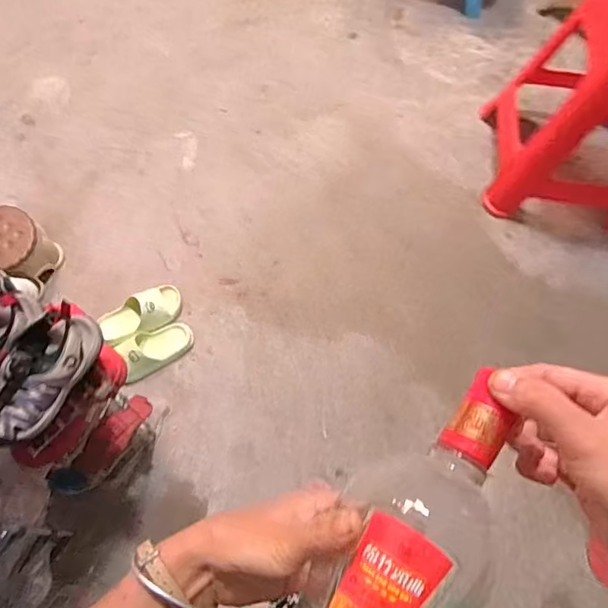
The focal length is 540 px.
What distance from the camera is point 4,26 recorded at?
158.0cm

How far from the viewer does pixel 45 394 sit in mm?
695

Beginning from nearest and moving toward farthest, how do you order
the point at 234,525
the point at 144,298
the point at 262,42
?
the point at 234,525, the point at 144,298, the point at 262,42

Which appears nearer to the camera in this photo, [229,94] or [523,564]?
[523,564]

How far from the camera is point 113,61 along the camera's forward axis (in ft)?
5.243

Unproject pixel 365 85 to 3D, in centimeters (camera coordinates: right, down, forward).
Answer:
(16.3, -65.5, 174.5)

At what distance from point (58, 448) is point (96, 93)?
1189 millimetres

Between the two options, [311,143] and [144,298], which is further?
[311,143]

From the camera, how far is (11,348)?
0.678 meters

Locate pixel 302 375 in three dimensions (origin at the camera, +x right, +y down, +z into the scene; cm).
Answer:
(-1.7, 18.7, 139.2)

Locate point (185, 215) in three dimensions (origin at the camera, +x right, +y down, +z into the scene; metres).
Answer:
(-0.342, -0.242, 1.482)

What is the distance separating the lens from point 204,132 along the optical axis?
1.572 m

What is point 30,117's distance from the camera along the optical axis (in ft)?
4.965

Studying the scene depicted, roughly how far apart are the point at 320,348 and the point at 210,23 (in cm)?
108.0

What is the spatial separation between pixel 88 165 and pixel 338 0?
96.3 centimetres

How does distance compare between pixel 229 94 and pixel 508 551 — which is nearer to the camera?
pixel 508 551

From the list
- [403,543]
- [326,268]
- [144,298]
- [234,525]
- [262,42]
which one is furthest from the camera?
[262,42]

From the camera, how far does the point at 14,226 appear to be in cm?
125.4

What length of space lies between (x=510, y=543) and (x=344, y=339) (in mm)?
618

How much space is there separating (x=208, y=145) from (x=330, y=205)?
0.392 meters

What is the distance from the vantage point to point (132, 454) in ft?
3.967

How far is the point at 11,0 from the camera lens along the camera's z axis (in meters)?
1.626

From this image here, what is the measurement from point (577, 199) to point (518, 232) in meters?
0.171
